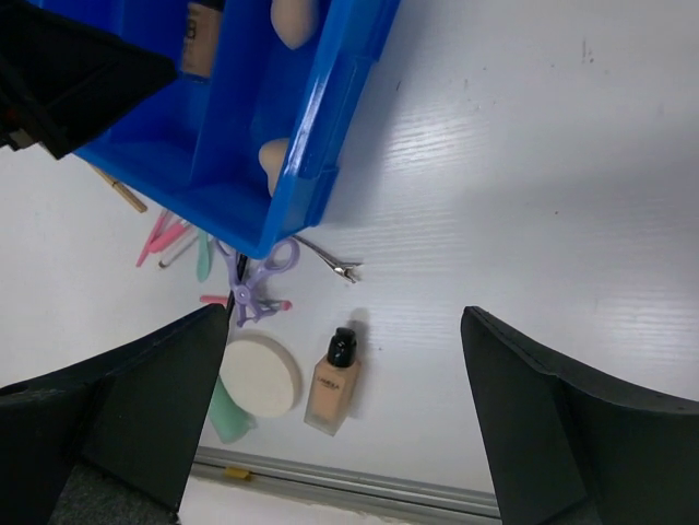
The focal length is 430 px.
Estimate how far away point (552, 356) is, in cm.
9.6
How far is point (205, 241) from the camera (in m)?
0.404
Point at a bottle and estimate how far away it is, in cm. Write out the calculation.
Pixel: (335, 372)
Endpoints: (313, 374), (354, 386)
Size in pixels = √((354 - 313)² + (386 - 374)²) = 43 px
Real size ≈ 3.7 cm
Distance from the camera = focal length × real size / size in pixels = 430 × 3.7 / 43 = 37.0 cm
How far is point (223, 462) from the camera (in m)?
0.500
